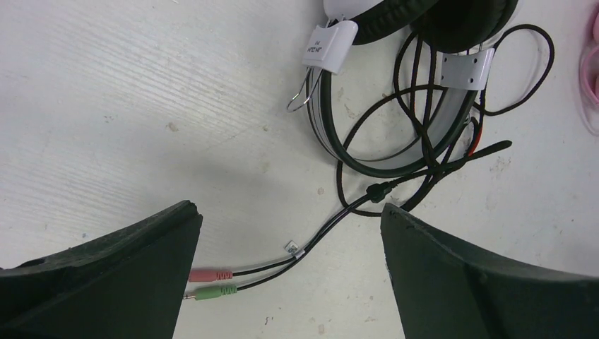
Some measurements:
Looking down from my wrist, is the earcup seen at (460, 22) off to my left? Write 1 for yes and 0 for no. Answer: 0
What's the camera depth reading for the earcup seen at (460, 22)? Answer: ~23.2 cm.
